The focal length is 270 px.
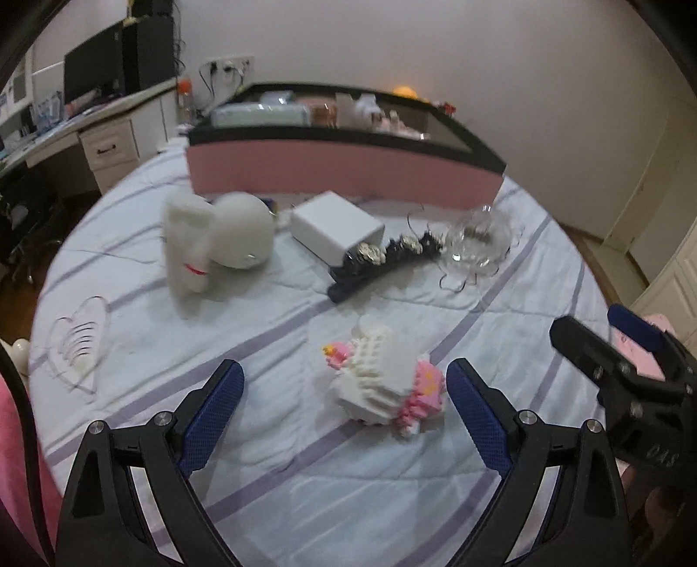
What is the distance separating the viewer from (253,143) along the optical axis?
0.169m

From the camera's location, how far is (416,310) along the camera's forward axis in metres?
0.144

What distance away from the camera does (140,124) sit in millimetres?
658

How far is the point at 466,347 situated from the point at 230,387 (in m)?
0.118

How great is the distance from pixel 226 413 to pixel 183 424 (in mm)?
25

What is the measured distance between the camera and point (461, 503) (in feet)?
0.260

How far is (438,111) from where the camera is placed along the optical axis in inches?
11.87

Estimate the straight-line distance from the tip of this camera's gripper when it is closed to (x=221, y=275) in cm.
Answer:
8.0

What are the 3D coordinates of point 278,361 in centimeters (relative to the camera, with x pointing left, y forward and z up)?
(2.9, 11.6, -3.3)

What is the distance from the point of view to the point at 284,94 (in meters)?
0.243

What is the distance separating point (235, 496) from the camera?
7.4 centimetres

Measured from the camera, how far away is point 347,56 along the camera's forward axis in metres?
0.906

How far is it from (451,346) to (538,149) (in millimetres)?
1910

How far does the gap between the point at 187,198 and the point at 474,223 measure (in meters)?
0.193

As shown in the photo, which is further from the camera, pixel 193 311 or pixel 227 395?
pixel 193 311

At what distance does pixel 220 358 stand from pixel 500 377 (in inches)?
5.61

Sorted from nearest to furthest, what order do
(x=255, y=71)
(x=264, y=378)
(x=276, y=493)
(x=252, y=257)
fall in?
(x=276, y=493)
(x=264, y=378)
(x=252, y=257)
(x=255, y=71)

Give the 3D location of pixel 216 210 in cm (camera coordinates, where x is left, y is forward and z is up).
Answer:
(6.4, 12.2, 3.9)

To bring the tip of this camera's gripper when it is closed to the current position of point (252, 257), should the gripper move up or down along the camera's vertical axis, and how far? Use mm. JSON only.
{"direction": "up", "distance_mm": 50}

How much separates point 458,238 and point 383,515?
0.617 feet

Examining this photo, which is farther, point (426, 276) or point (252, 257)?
point (426, 276)

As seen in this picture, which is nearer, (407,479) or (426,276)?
(407,479)

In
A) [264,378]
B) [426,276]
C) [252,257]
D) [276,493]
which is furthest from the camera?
[426,276]

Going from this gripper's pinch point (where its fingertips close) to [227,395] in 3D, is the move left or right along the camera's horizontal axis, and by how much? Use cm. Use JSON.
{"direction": "left", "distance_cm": 4.4}

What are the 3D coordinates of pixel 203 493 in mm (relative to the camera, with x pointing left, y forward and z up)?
(55, 71, -81)

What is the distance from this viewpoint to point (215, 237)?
0.121m

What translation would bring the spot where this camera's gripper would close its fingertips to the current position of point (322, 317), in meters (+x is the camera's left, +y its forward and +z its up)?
(0.010, 0.004, 0.020)
